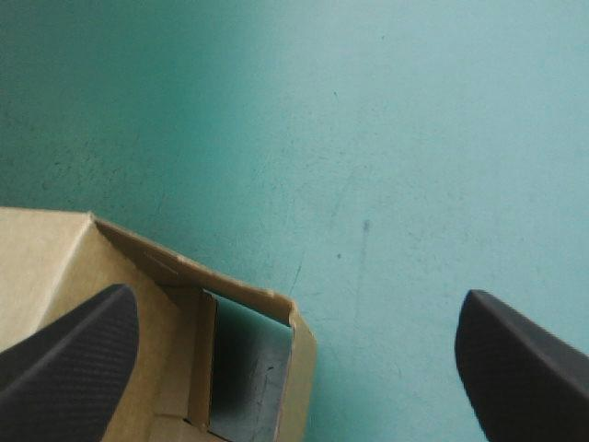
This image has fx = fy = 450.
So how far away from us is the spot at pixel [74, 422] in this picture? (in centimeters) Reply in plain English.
The z-distance from the camera to the spot at pixel [74, 422] is 9.1 centimeters.
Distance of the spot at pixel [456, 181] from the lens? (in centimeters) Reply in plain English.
In camera coordinates, the spot at pixel [456, 181] has a depth of 42.1 centimeters.
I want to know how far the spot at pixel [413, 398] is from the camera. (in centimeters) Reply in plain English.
The spot at pixel [413, 398] is at a depth of 35.2 centimeters.
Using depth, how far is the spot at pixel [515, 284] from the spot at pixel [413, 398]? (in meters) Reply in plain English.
The straight-line distance between the spot at pixel [515, 284] and the spot at pixel [413, 398] is 0.127 meters.
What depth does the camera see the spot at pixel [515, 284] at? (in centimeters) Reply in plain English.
The z-distance from the camera to the spot at pixel [515, 284] is 38.1 centimeters.
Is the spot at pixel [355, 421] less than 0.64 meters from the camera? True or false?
true
